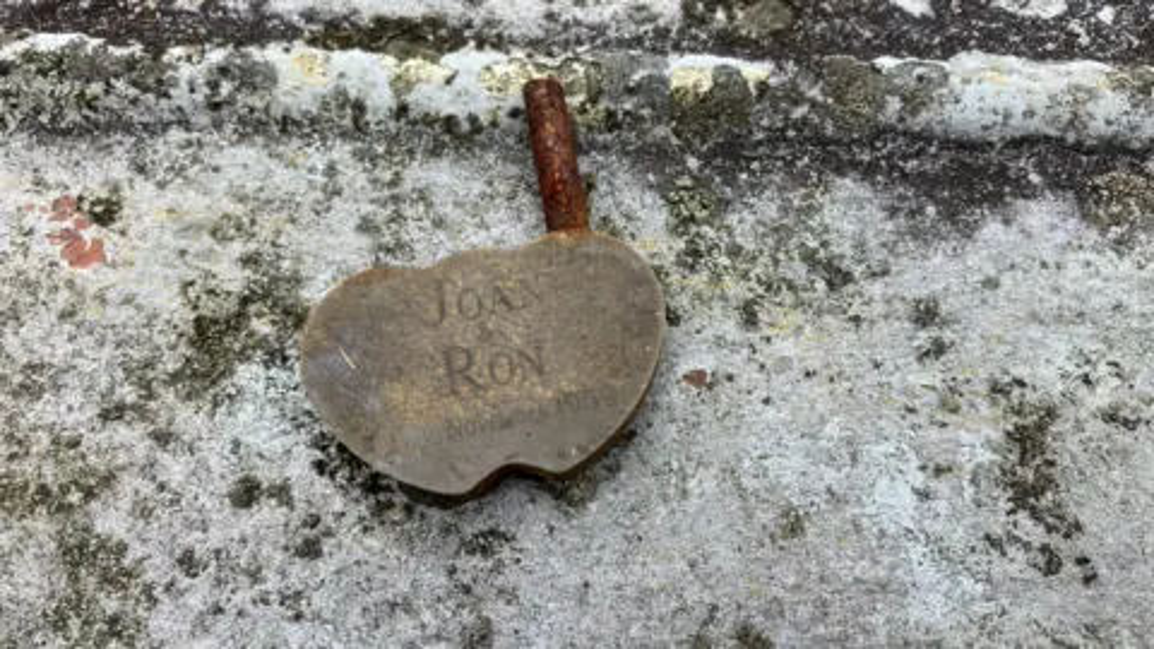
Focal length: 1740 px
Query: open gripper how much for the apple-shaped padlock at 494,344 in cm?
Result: I'd estimate 5.0 cm.
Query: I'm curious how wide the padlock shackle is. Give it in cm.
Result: 0.6 cm or so.
